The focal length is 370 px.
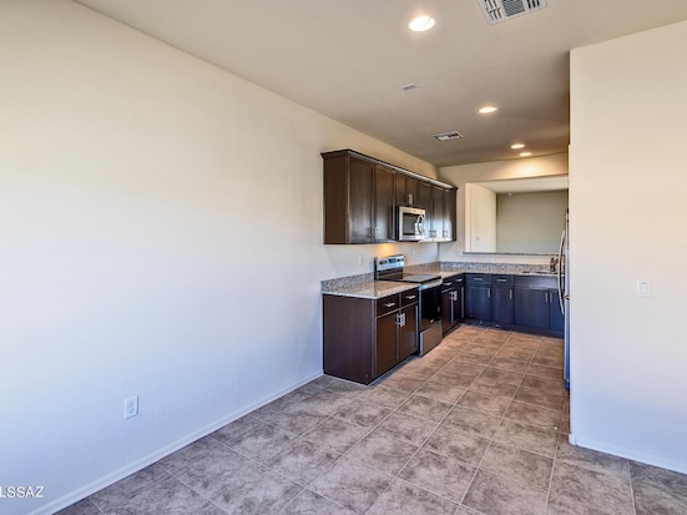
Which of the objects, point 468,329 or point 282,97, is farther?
point 468,329

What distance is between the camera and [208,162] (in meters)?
2.75

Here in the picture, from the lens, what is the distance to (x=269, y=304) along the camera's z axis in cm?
329

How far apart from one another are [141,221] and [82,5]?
4.04 feet

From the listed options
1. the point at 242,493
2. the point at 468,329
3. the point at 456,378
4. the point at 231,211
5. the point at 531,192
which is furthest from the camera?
the point at 531,192

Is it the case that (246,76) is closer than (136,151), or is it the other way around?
(136,151)

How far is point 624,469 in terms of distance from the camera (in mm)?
2343

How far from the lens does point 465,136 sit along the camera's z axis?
4.71 metres

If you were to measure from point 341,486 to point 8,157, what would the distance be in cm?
250

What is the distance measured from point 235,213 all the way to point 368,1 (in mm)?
1733

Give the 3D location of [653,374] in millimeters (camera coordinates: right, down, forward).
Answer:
(1992, 753, 2387)

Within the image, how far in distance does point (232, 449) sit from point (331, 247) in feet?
7.13

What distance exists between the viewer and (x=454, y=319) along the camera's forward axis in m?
5.84

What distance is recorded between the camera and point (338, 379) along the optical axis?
3.83 meters

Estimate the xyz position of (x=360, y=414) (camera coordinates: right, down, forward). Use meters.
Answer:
(0.14, 1.31, 3.07)

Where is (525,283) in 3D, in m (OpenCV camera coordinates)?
(2.80, 0.40, 5.70)

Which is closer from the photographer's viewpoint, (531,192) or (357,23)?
(357,23)

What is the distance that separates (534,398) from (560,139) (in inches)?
131

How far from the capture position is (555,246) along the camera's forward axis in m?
6.86

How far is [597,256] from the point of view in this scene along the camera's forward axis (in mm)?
2524

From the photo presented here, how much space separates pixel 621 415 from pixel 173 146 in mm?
3539

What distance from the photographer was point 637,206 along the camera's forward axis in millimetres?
2402

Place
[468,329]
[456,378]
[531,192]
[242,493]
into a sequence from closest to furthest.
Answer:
[242,493] → [456,378] → [468,329] → [531,192]
